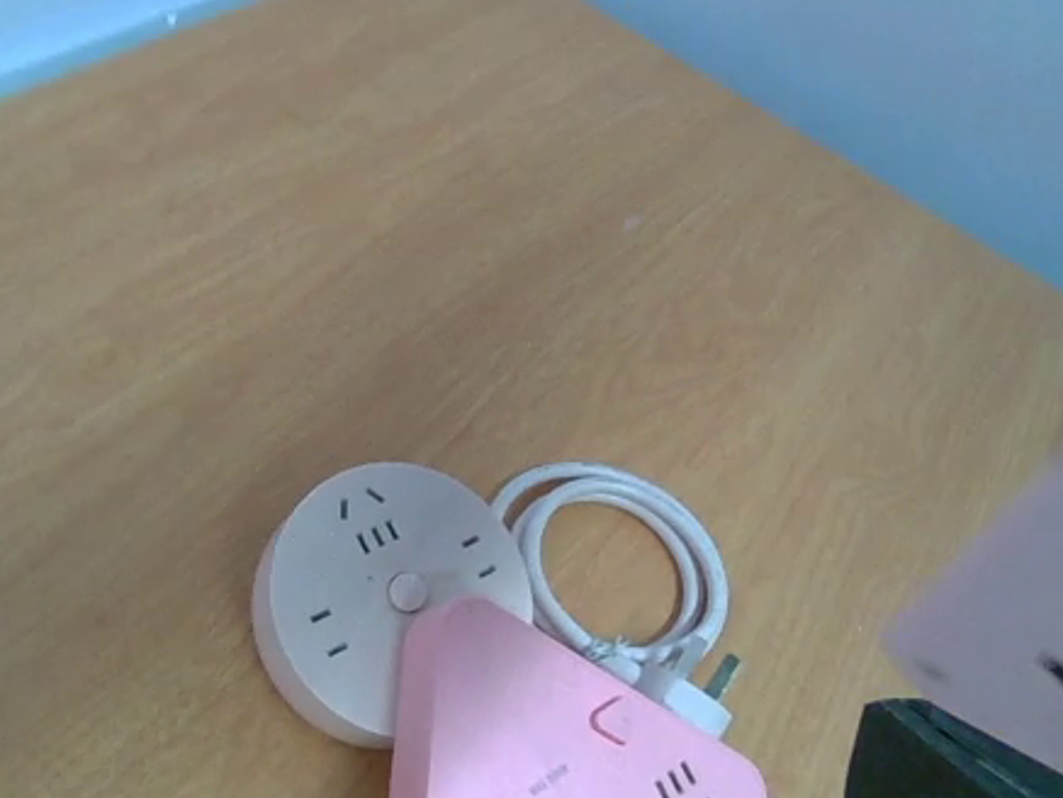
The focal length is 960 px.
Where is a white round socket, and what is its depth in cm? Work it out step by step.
Location: (387, 541)
Opposite edges: (275, 683), (483, 500)
Size in pixels = sqrt((483 - 275)^2 + (683 - 500)^2) = 277 px
Real size ≈ 10.3 cm
Distance from the camera = focal length * real size / size in pixels = 960 * 10.3 / 277 = 35.7 cm
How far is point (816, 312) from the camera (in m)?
0.552
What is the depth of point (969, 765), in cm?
7.5
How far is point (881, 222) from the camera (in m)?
0.629
